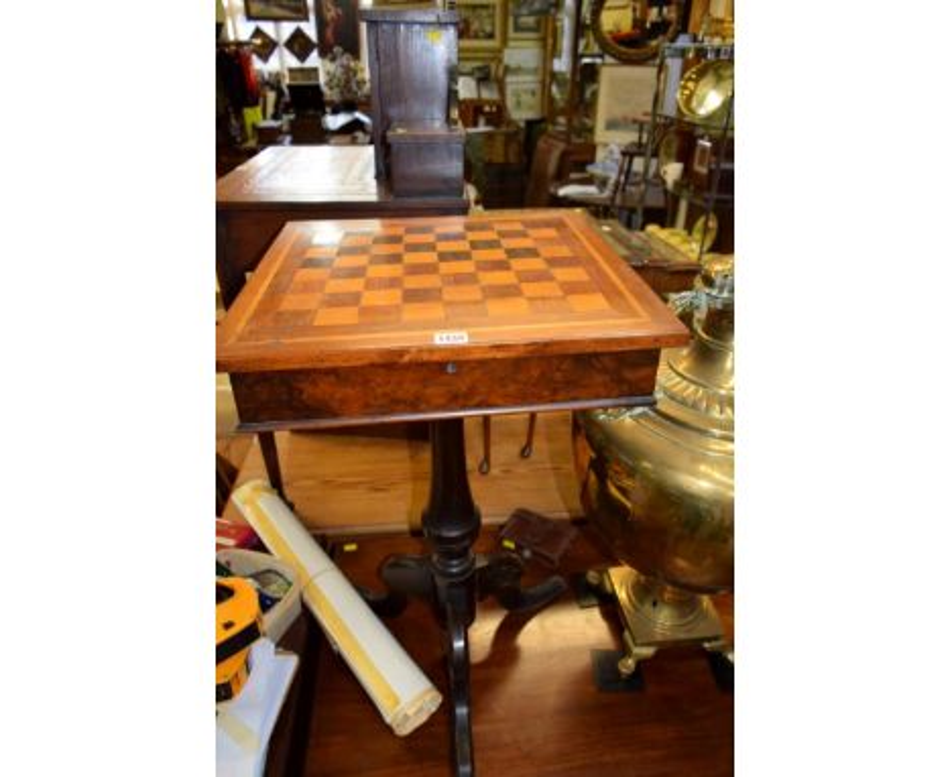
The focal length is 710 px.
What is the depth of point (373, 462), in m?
2.19
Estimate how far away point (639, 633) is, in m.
1.48
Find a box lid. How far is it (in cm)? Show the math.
Position in the image: (426, 133)
Edges: (387, 133), (464, 133)
Span in pixels = 464 - 387 = 77 px
Actual span ~ 14.9 cm
Depth = focal length * actual span / span in pixels = 710 * 14.9 / 77 = 137.4 cm
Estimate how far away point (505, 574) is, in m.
1.62
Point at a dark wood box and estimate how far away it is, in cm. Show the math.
Position in the image: (407, 68)
Edges: (383, 177), (420, 9)
Span in pixels = sqrt((420 - 383)**2 + (177 - 9)**2) = 172 px
Actual span ~ 36.5 cm
Depth = focal length * actual span / span in pixels = 710 * 36.5 / 172 = 150.7 cm
